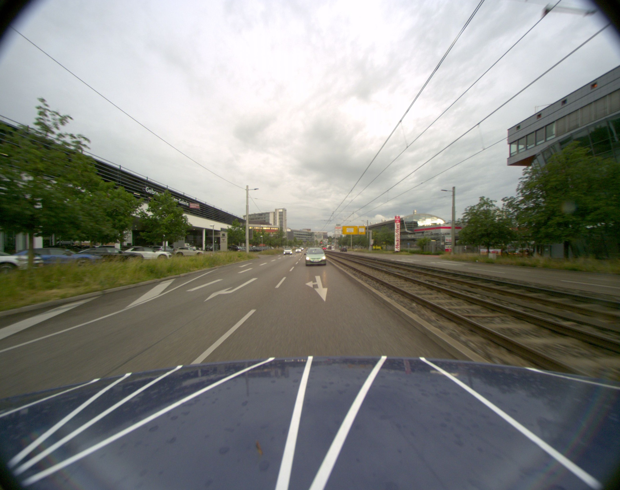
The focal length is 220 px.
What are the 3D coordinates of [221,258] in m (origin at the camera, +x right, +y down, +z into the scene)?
(-8.72, 1.08, 21.08)

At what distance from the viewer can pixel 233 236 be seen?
5581 centimetres

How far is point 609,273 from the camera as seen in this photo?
13776mm

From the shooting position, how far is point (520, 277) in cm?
1278

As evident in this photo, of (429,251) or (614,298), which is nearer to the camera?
(614,298)

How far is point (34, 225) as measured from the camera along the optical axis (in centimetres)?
837

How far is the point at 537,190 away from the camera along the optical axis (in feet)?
61.8

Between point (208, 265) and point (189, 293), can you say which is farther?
point (208, 265)

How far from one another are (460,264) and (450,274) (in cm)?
1306

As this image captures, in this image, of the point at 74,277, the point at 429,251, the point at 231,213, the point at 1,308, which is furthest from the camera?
the point at 231,213

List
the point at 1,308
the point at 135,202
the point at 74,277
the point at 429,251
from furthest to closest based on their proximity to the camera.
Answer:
the point at 429,251 > the point at 135,202 > the point at 74,277 > the point at 1,308

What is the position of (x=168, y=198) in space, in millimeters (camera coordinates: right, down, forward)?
(-19066, -6458, 29078)

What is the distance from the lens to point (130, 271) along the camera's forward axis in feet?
35.5

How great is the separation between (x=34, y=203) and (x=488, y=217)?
38.6 m

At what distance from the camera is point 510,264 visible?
20.5 metres

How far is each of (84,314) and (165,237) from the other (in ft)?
82.6

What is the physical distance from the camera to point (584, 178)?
17.3m

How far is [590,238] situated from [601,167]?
586 cm

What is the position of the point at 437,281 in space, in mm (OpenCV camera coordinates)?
(5953, 1619, 10278)

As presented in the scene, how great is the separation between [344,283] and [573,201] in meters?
21.2

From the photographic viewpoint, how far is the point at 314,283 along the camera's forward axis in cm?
977

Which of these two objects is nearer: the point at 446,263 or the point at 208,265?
the point at 208,265

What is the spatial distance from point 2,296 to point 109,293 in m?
2.50
